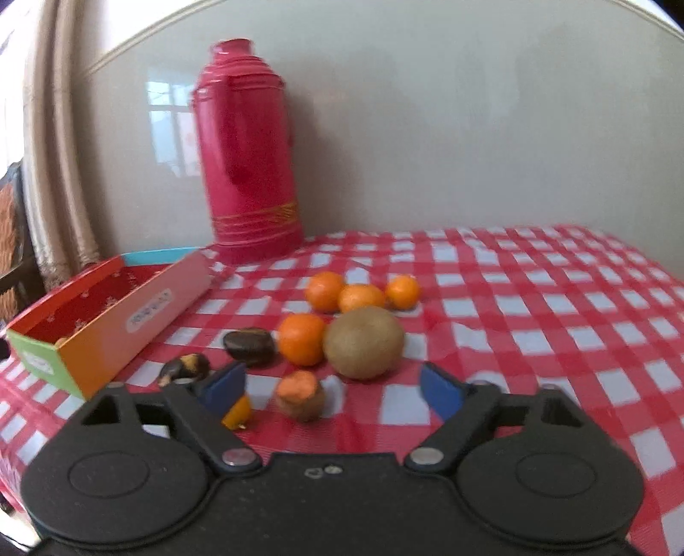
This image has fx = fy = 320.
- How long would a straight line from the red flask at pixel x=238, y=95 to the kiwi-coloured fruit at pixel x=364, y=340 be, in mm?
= 367
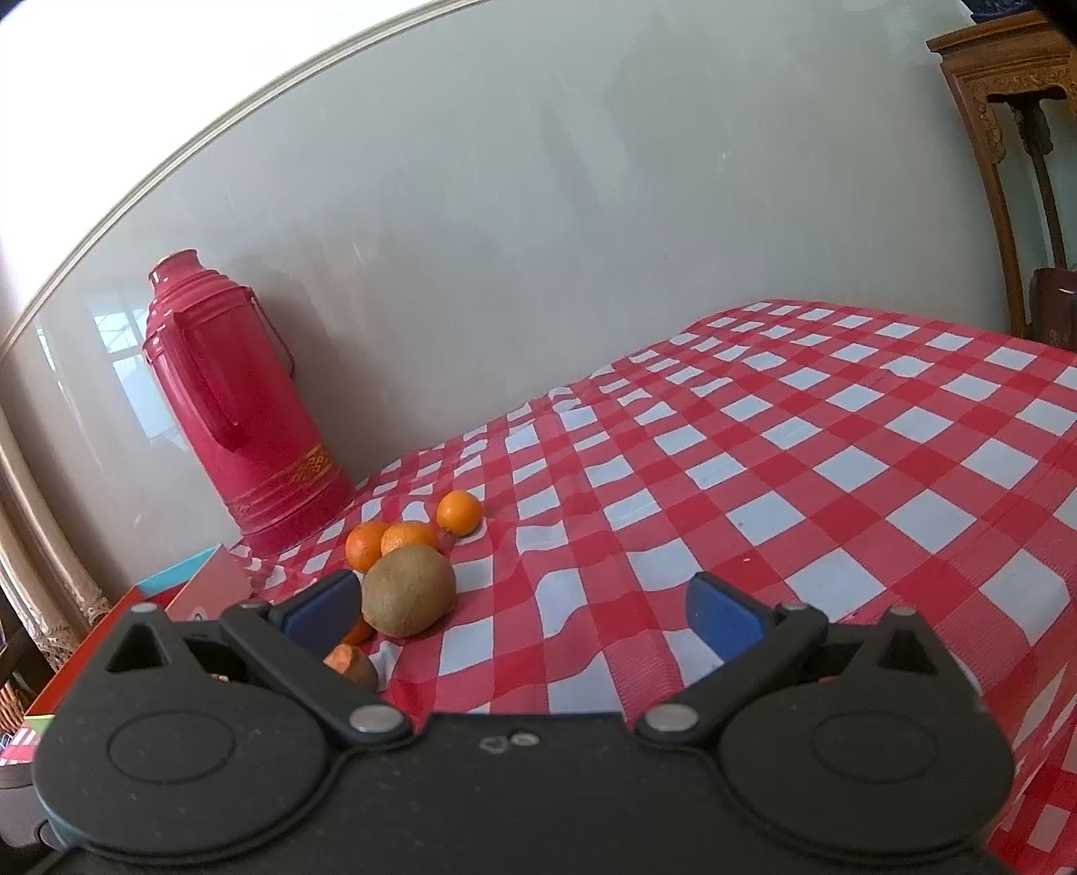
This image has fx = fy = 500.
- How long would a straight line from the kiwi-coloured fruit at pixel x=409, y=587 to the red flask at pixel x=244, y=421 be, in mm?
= 327
